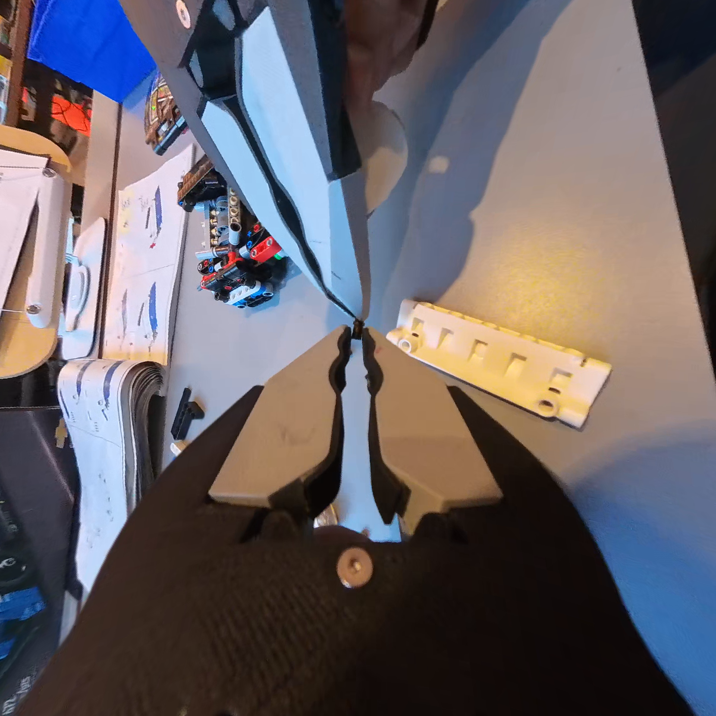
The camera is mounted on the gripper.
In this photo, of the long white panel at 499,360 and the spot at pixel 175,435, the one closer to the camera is the long white panel at 499,360.
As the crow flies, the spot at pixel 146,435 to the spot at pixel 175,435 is 4.2 cm.
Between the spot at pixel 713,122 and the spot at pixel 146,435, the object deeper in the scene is the spot at pixel 146,435.
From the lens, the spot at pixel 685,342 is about 10.1 cm away.
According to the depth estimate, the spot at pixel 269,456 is 7.3 cm from the camera.
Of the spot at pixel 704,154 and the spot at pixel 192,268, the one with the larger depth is the spot at pixel 192,268.
